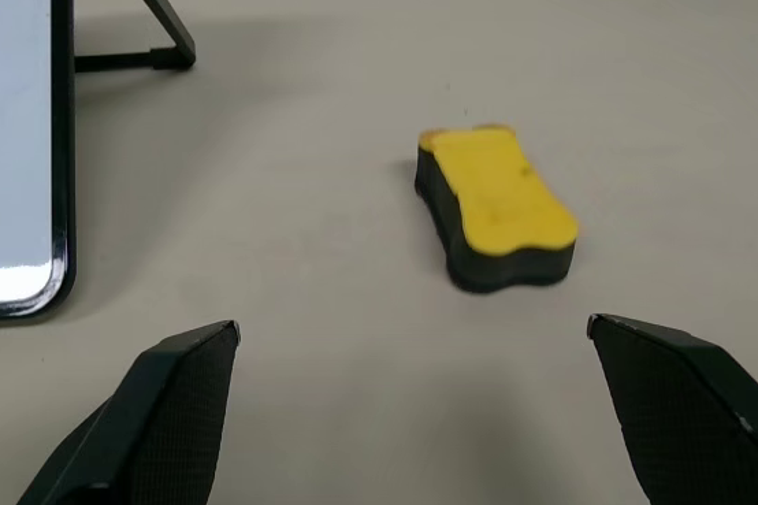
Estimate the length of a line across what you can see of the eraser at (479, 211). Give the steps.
True size ≈ 3.9 cm
Opposite edges: (436, 229), (546, 186)
Size in pixels = √((546 - 436)² + (229 - 186)²) = 118 px
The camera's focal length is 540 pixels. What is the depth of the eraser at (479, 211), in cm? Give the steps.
Distance = focal length · true size / size in pixels = 540 · 3.9 / 118 = 17.8 cm
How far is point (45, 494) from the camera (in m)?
0.059
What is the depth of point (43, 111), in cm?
16.2
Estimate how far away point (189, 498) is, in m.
0.077
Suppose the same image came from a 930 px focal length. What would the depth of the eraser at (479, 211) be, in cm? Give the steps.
Distance = focal length · true size / size in pixels = 930 · 3.9 / 118 = 30.7 cm
